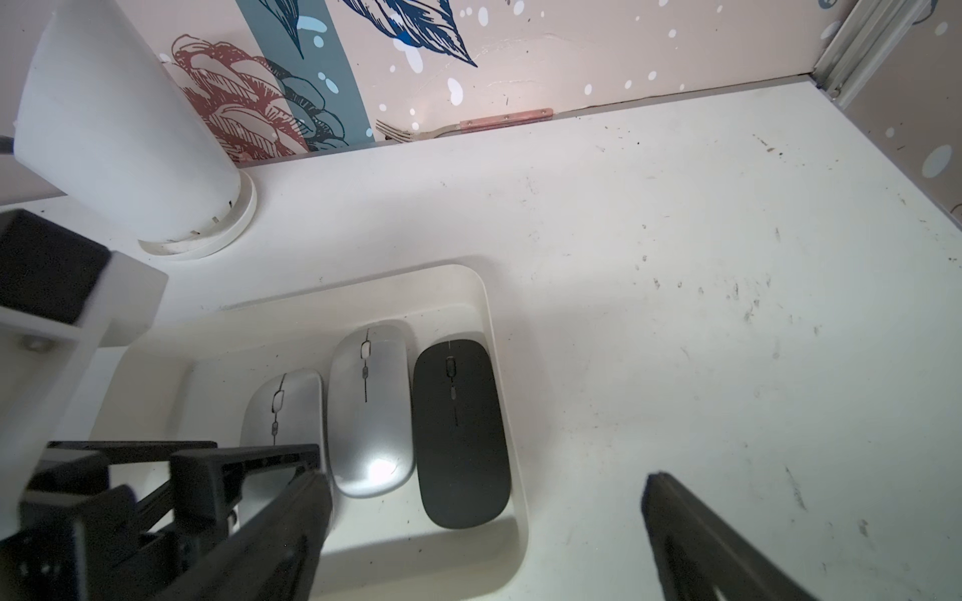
remaining TCP advance to the silver mouse at [282, 405] - 11.0 cm.
the white storage box at [484, 312] approach-axis distance ahead of gripper - 16.6 cm.
the silver mouse at [282, 405] lateral displacement from the fingertips - 13.6 cm to the left.
required vertical gripper shift to the fork at [469, 125], wrist frame - 7.9 cm up.
the fork at [469, 125] camera distance - 42.9 cm.
